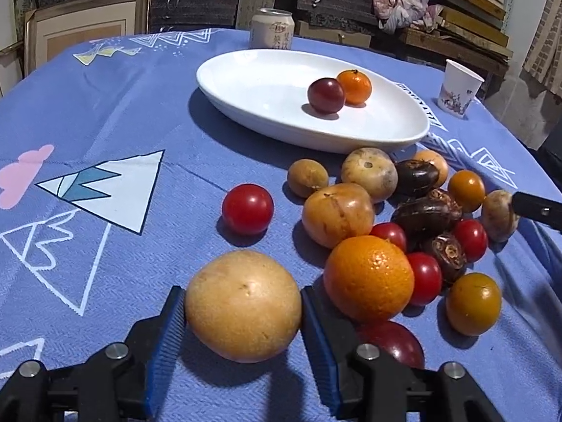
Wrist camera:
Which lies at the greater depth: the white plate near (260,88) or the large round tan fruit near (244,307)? The white plate
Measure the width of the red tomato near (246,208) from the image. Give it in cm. Around 3.0cm
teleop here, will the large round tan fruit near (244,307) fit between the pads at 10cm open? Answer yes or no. Yes
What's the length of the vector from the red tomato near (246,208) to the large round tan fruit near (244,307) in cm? Around 7.8cm
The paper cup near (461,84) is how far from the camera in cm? Around 33.8cm
